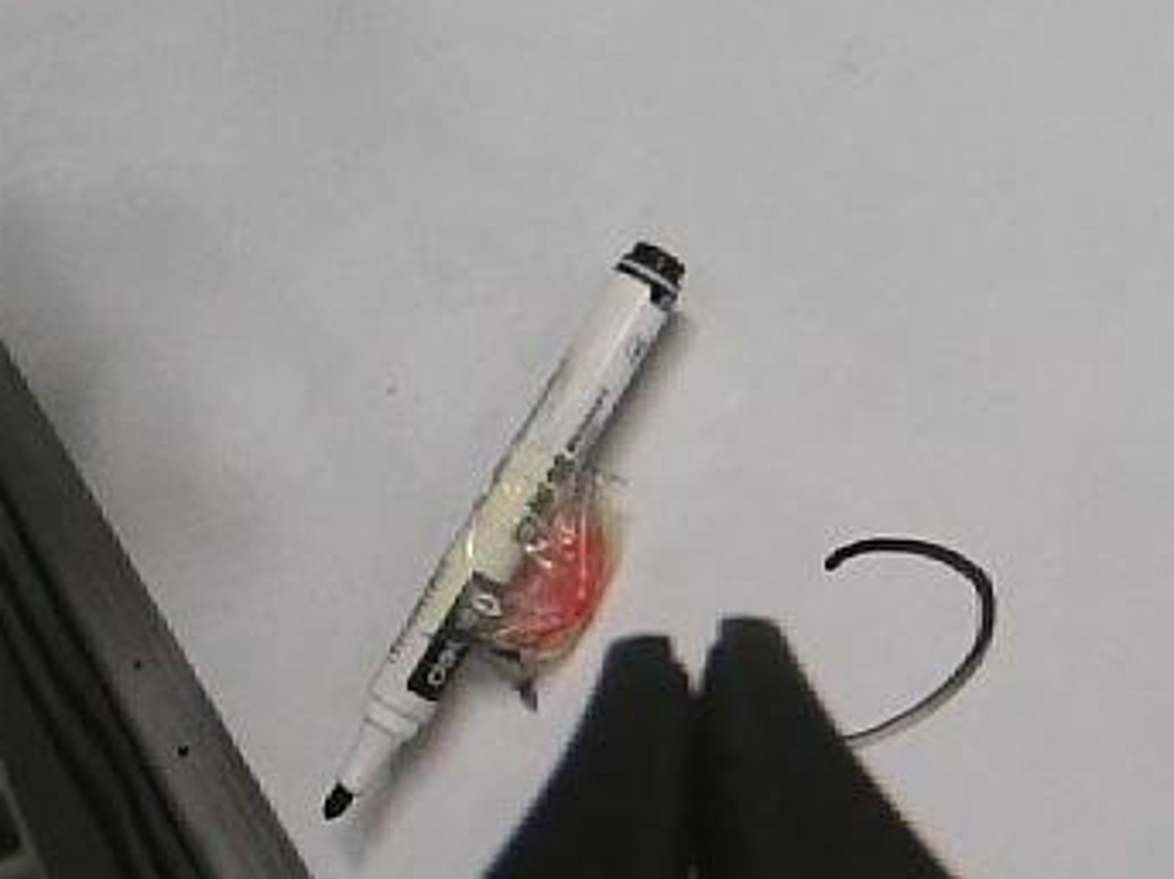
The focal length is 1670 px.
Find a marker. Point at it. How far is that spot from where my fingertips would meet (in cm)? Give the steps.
Where the fingertips would meet: at (711, 754), depth ≈ 11.7 cm
Marker: at (593, 377), depth ≈ 36.3 cm
Ahead = object depth - fingertip depth = 36.3 - 11.7 = 24.6 cm
Right of the fingertips ≈ -2.4 cm
Down from the fingertips ≈ -1.5 cm
Straight-line distance = √(ahead² + right² + down²) = √(24.6² + (-2.4)² + (-1.5)²) = 24.8 cm
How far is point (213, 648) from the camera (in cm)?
42.3
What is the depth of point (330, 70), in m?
0.514
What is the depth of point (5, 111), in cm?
61.0
